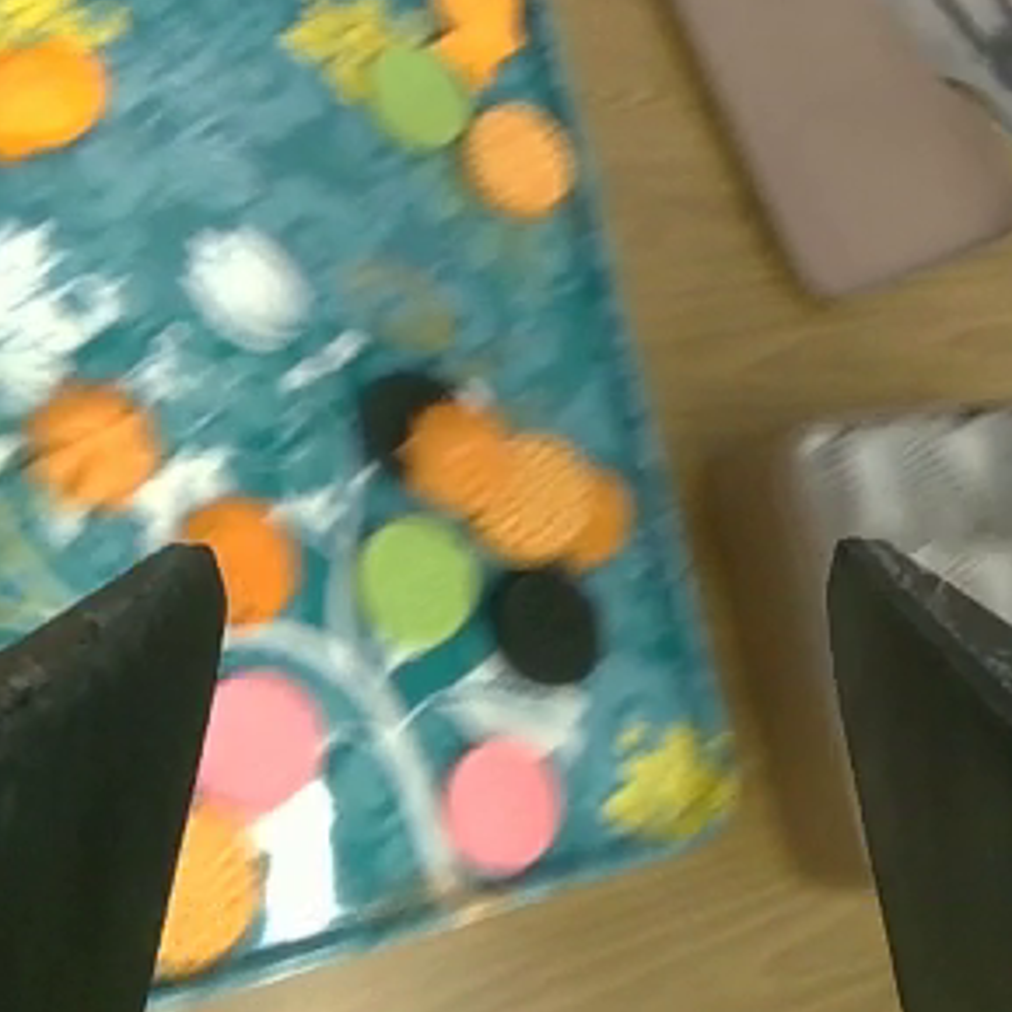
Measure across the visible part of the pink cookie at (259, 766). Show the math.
Physical size: about 4.5 cm
Opposite edges: (249, 818), (278, 674)
Apparent size = sqrt((278 - 249)^2 + (818 - 674)^2) = 147 px
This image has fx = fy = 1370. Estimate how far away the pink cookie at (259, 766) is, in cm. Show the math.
Distance from the camera = focal length * physical size / apparent size = 1370 * 4.5 / 147 = 41.9 cm
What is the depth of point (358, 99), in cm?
53.3
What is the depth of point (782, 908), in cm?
53.4
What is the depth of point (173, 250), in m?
0.47
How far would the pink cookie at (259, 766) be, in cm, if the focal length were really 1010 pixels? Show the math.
Distance from the camera = focal length * physical size / apparent size = 1010 * 4.5 / 147 = 30.9 cm
